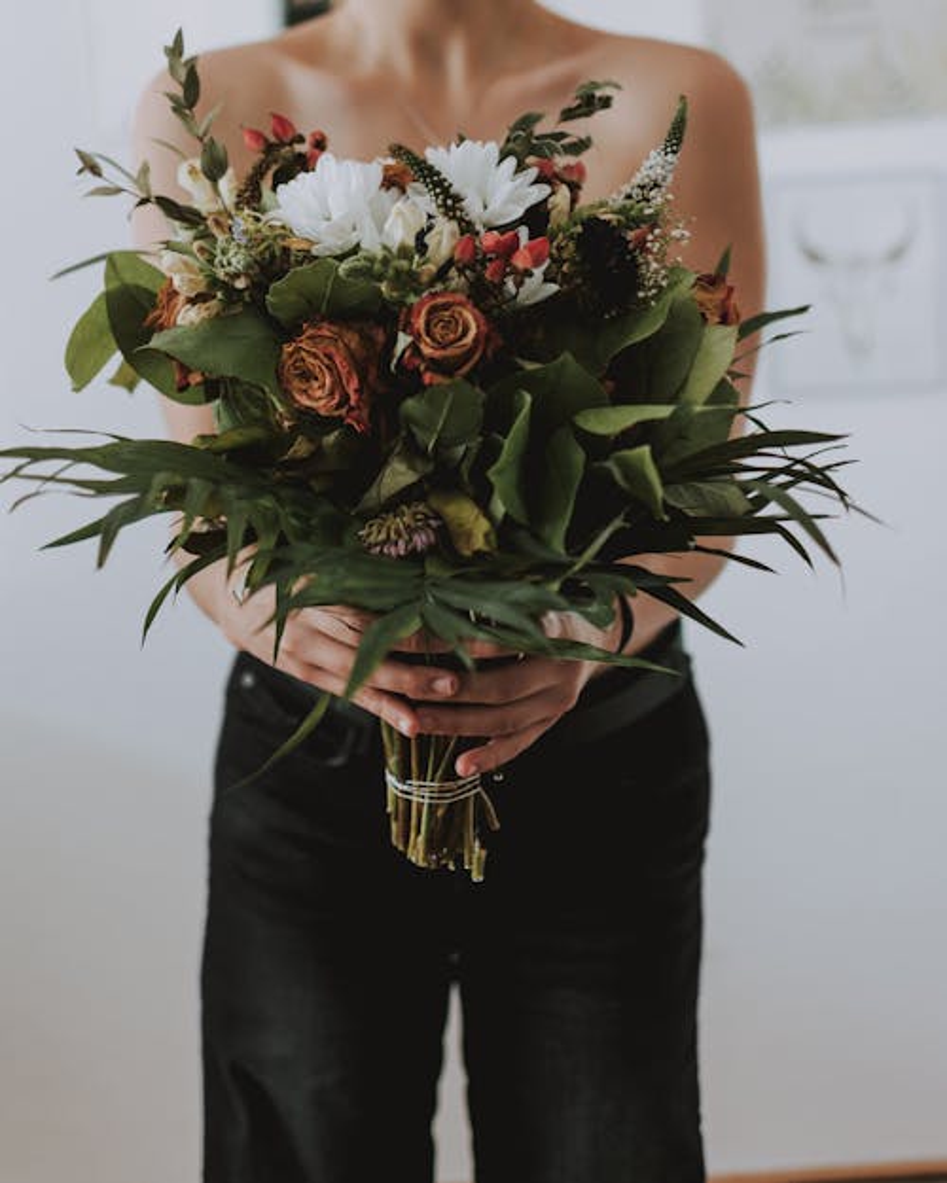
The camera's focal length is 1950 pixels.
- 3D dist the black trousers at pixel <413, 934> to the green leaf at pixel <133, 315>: 0.51 m.
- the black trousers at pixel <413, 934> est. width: 0.37 m.
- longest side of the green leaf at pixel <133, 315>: 0.10 m.
